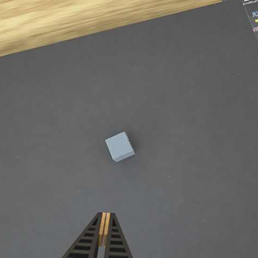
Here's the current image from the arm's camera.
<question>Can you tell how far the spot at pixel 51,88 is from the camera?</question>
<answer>~52.1 cm.</answer>
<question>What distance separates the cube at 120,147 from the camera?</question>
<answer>~42.3 cm.</answer>
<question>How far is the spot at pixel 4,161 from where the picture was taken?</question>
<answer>~48.9 cm.</answer>
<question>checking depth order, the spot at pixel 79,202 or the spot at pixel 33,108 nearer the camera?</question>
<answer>The spot at pixel 79,202.</answer>
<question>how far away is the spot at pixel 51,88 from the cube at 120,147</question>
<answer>~23.0 cm.</answer>
